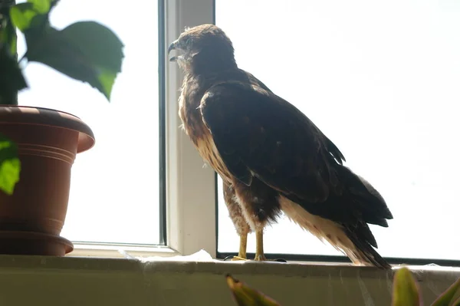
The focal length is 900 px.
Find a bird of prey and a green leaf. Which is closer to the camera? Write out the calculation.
Bird of prey: at (271, 153), depth ≈ 143.4 cm
Green leaf: at (80, 53), depth ≈ 115.5 cm
Depths: 115.5 < 143.4
Closer: green leaf
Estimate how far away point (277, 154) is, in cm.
143.7
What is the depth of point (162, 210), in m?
1.63
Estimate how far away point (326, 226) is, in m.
1.44
